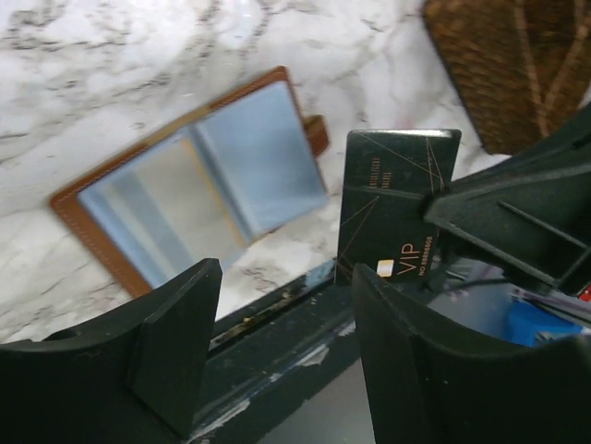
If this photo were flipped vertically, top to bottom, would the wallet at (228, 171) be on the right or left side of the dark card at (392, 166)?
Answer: left
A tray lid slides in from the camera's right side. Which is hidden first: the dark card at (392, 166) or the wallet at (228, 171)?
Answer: the dark card
